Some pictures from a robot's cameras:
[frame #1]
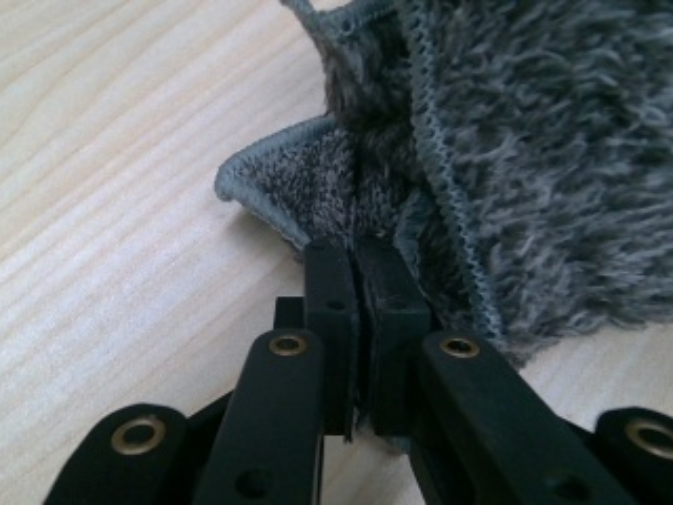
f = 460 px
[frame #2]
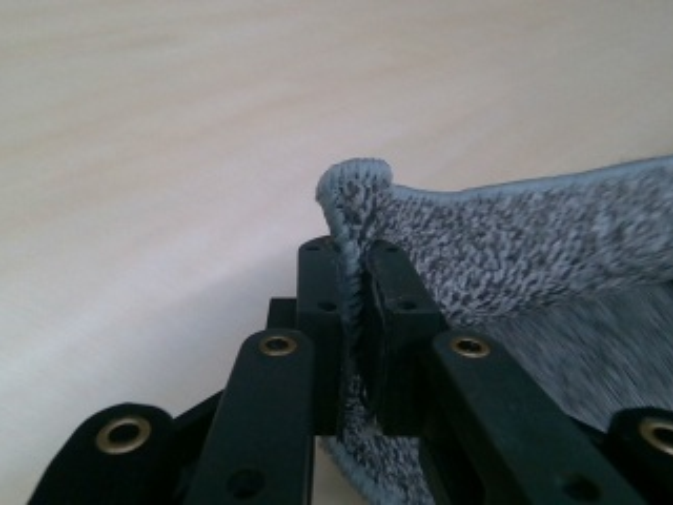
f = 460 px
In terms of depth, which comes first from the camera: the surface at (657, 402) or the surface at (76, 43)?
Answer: The surface at (657, 402).
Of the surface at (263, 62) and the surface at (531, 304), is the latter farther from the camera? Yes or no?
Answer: No.
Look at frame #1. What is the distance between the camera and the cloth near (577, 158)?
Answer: 8.1 centimetres.
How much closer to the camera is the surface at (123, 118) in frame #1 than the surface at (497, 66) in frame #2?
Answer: 16.5 centimetres.
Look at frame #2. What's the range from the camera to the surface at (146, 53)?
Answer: 22.5 centimetres.
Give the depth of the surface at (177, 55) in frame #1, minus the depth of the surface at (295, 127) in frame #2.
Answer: -8.0 centimetres.
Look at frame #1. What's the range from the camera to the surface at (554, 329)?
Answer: 8.2 centimetres.
